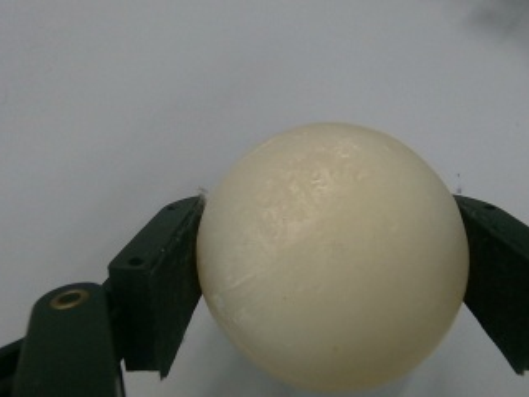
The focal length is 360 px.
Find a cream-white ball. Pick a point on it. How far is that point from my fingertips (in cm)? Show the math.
Where the fingertips would meet: pixel (320, 222), depth ≈ 11.4 cm
Cream-white ball: pixel (331, 243), depth ≈ 7.2 cm
Ahead = object depth - fingertip depth = 7.2 - 11.4 = -4.2 cm
Right of the fingertips ≈ -0.1 cm
Down from the fingertips ≈ 0.2 cm
Distance = sqrt(ahead^2 + right^2 + down^2) = sqrt((-4.2)^2 + (-0.1)^2 + 0.2^2) = 4.2 cm
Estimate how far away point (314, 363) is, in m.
0.070
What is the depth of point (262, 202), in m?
0.077
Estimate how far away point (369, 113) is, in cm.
17.6
